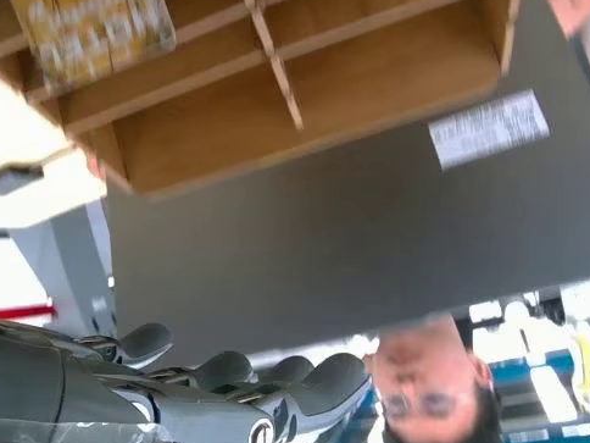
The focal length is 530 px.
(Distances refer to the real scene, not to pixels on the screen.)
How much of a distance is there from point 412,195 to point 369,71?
118 mm

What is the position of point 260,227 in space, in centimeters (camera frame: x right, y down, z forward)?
(-2.7, 0.5, 39.9)

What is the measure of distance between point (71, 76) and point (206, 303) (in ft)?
0.754

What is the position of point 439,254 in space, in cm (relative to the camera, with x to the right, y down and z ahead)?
(9.3, 2.2, 35.7)

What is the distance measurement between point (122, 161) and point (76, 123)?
5.3 centimetres

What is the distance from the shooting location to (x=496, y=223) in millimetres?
353

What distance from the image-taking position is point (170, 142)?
29.0 cm

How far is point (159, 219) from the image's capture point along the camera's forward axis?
16.88 inches

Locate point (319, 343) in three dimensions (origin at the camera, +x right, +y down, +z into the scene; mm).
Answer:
(16, 82, 360)

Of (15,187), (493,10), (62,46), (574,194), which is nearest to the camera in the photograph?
(62,46)

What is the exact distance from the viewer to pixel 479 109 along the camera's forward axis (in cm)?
38.0

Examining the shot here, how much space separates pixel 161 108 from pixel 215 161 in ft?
0.151

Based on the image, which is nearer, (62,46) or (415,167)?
(62,46)

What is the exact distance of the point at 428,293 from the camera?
35.1 cm

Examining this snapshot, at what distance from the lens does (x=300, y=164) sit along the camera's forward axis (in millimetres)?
405

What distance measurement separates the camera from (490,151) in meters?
0.369

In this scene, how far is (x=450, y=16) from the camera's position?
27.9 centimetres

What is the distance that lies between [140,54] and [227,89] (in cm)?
9.9

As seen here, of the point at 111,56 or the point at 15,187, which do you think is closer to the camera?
the point at 111,56

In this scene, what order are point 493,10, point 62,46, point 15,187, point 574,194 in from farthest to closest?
point 15,187 → point 574,194 → point 493,10 → point 62,46

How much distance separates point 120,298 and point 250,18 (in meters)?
0.268

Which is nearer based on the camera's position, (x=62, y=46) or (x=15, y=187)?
(x=62, y=46)

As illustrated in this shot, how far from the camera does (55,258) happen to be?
1.605 meters
